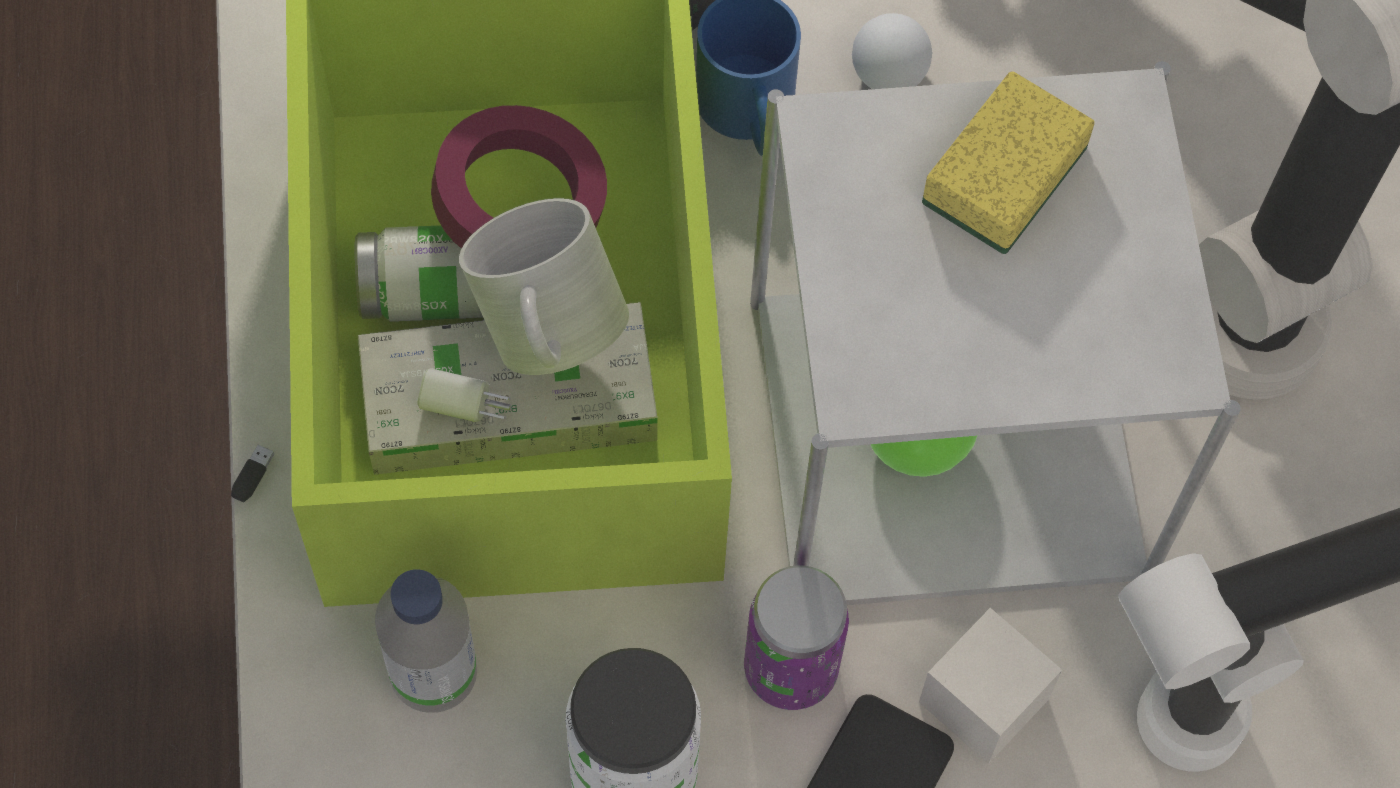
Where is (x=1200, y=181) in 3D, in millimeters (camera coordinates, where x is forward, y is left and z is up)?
(1815, -353, 150)

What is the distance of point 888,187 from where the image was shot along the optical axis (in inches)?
58.96

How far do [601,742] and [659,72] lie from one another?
1.735ft

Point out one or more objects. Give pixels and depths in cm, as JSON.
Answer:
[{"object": "sponge", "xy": [1007, 162], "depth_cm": 147.1}, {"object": "mug", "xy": [745, 51], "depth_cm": 184.3}]

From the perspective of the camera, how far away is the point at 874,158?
1.51 m

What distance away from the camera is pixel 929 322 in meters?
1.46

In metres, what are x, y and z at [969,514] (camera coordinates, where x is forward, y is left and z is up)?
(1.693, -0.177, -0.079)

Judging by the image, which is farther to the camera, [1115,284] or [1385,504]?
[1385,504]

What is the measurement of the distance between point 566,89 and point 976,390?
491 millimetres

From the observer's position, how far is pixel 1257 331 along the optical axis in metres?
1.65

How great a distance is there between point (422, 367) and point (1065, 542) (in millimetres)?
438

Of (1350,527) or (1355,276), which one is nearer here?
(1350,527)

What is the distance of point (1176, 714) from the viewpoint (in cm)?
160.1

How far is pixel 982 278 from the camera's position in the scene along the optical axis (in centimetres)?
147.4

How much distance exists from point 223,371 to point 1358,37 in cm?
135.0

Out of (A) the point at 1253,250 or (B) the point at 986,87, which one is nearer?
(B) the point at 986,87

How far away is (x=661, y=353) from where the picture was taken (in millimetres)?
1746

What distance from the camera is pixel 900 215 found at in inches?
58.66
